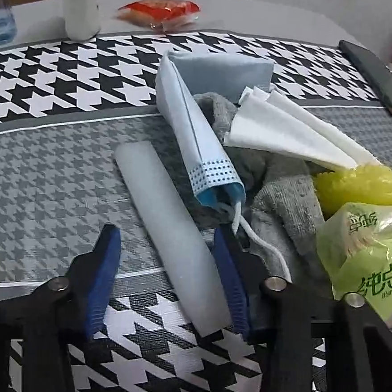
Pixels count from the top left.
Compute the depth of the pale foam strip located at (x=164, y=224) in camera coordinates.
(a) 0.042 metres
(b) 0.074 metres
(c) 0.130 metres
c
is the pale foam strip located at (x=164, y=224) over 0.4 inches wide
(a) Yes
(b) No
a
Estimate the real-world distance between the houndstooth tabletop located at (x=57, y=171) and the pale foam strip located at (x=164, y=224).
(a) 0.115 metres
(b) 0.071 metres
b
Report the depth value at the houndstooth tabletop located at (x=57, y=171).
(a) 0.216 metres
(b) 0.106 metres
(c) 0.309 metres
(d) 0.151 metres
d
